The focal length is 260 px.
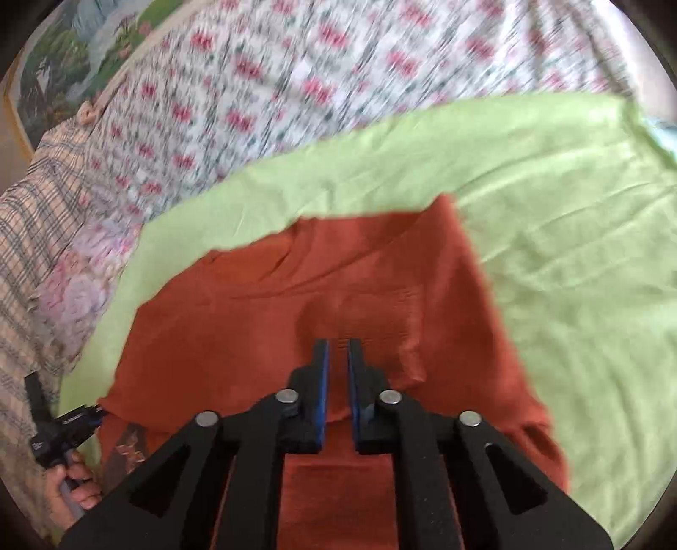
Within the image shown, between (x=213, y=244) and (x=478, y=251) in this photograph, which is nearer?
(x=478, y=251)

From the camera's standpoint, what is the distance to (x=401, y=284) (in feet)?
0.682

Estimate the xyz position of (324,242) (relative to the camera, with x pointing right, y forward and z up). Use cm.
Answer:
(-1.2, 28.4, 4.0)

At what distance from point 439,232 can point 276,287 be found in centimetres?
17.5

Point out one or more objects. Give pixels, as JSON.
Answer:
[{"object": "plaid fabric", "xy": [38, 220]}]

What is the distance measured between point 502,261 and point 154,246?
619 millimetres

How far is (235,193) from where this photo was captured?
425 mm

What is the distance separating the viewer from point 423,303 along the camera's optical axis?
0.186 m

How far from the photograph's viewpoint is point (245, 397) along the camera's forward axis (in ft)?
0.630

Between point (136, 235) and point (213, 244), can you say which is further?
point (136, 235)

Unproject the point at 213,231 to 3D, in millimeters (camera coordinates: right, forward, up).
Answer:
(-206, 399, 79)

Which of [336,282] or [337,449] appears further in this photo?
[336,282]

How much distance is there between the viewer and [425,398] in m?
0.139

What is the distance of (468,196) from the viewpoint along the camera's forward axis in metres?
0.239

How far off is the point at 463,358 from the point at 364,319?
0.280 feet

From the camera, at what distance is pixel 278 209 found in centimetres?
35.8

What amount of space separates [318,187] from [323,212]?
51 millimetres

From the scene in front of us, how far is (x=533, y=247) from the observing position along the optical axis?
0.172m
